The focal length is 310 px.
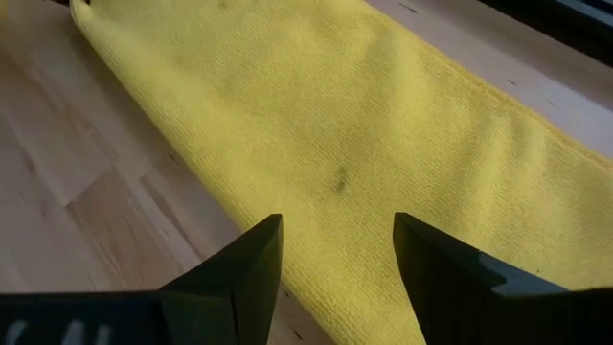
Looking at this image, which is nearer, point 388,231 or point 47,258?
point 388,231

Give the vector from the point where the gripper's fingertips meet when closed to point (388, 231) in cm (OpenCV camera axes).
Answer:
(2.9, 1.1, 5.0)

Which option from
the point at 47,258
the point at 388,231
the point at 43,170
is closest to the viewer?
the point at 388,231

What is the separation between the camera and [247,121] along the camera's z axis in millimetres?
192

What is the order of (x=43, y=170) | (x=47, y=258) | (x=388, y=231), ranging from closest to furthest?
(x=388, y=231) → (x=47, y=258) → (x=43, y=170)

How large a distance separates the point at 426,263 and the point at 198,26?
0.739 feet

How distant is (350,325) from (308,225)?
5.2 cm

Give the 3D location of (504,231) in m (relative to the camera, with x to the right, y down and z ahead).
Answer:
(0.095, 0.028, 0.151)

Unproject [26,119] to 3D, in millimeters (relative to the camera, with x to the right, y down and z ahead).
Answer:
(-202, -38, 218)

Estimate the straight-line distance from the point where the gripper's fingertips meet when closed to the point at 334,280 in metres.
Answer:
0.057

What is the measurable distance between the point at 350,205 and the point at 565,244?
10.3 cm

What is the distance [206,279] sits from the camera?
0.061m

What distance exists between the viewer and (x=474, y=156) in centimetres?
16.6

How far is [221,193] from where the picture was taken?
0.583ft

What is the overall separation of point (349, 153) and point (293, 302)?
0.276 ft

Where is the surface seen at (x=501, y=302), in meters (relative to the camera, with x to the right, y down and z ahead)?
(0.034, 0.023, 0.055)

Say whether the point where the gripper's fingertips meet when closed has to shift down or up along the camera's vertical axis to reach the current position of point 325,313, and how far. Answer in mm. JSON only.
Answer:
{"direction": "down", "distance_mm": 49}

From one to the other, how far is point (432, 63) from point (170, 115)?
0.552 ft

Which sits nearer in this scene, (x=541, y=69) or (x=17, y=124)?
(x=541, y=69)

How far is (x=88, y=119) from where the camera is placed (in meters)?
0.210

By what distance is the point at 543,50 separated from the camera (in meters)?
0.182

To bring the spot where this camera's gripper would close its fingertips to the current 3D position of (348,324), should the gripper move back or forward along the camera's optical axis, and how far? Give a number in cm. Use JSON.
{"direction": "forward", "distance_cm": 3.7}

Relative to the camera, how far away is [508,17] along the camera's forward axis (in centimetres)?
19.2

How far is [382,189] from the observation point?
0.167 metres

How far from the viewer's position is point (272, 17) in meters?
0.219

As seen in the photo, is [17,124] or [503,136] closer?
[503,136]

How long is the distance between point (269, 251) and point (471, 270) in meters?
0.048
